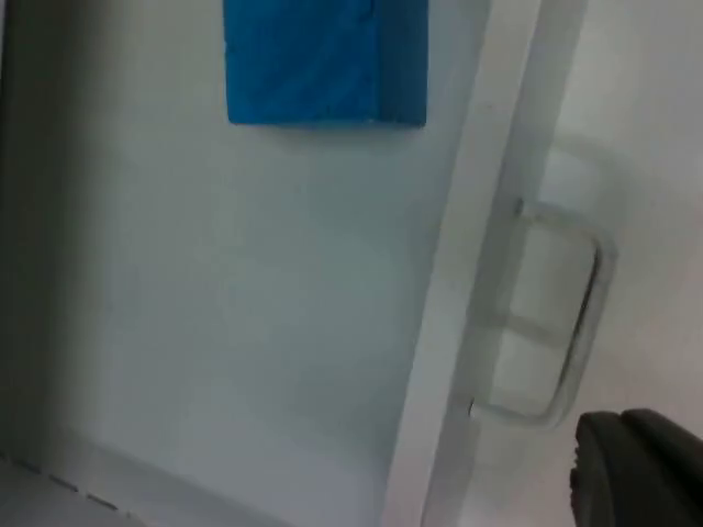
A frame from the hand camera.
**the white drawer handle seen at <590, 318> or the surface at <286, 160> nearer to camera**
The white drawer handle seen at <590, 318>, it seems.

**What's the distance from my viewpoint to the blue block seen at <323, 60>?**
Roughly 19.5 cm.

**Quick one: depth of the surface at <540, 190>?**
Depth: 22.4 cm.

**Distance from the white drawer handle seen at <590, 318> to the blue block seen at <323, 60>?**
About 11.7 cm, straight-line.

